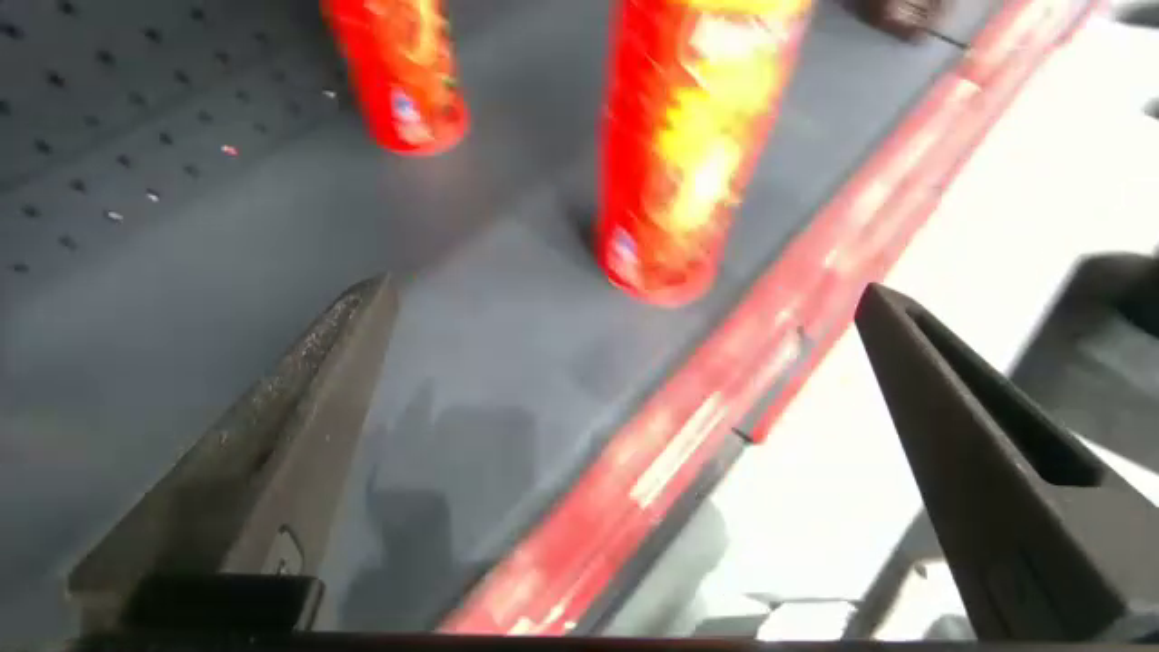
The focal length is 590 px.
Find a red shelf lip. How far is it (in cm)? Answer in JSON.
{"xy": [536, 591], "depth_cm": 25.5}
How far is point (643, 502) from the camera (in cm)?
28.1
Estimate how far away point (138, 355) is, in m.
0.295
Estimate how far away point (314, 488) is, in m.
0.088
